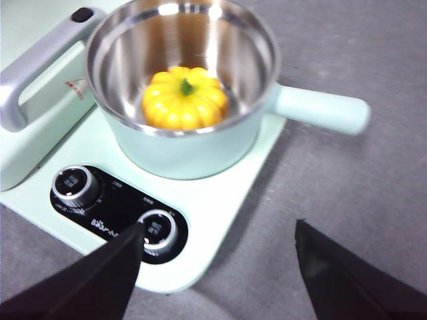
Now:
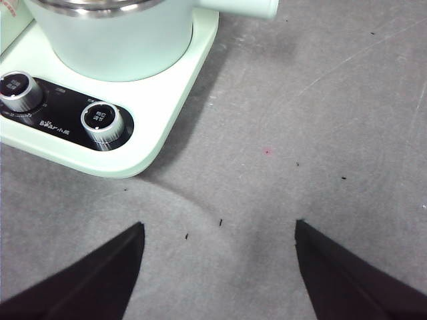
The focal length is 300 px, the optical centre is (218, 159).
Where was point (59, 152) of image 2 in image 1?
hidden
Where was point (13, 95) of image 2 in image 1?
[69, 193]
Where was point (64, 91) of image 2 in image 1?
[121, 185]
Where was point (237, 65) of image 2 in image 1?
[299, 154]
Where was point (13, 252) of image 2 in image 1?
out of view
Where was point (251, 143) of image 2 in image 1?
hidden
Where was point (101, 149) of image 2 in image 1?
[151, 262]
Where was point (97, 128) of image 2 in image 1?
[150, 243]
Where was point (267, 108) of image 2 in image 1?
[331, 210]
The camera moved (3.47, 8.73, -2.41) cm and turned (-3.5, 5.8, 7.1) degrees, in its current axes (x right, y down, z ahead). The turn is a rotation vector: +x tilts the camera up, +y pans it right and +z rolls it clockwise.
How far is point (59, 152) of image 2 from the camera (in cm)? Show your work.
In image 1: hidden, so can't triangulate
Depth: about 26.9 cm
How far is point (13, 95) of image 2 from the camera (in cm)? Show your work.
In image 1: (69, 193)
Lens distortion: small
With the camera's turn undone = (69, 193) rotated by (3.5, -5.8, -7.1) degrees = (35, 197)
Shift in y = 197 - 95 = 102 px
Pixels from centre = 197 - 159 = 38 px
Depth = (focal length * move down - pixels from centre * move ahead) / shift = (300 * 8.73 - 38 * (-2.41)) / 102 = (2619 - (-91.58)) / 102 = 2710.58 / 102 = 26.6 cm
